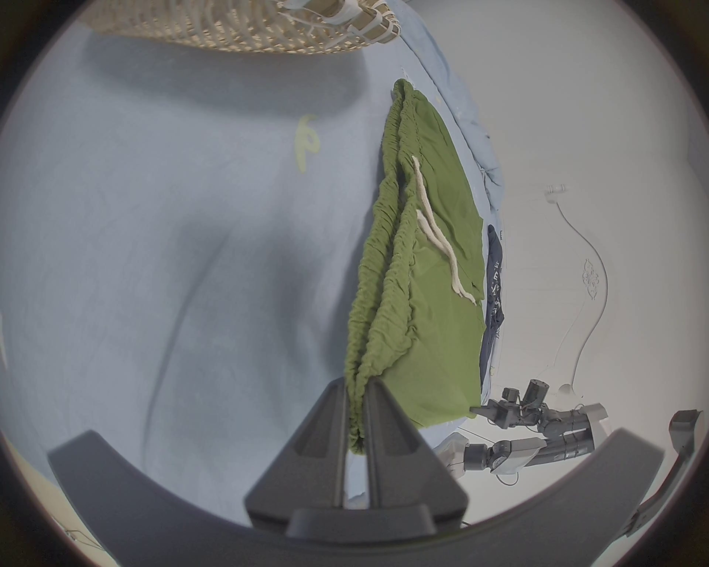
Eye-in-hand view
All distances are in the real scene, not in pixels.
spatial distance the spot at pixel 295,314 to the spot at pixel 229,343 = 42 mm
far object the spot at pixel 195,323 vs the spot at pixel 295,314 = the spot at pixel 295,314
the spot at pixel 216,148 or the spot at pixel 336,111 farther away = the spot at pixel 336,111
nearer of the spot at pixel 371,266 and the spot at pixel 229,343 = the spot at pixel 229,343
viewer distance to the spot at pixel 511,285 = 908 mm
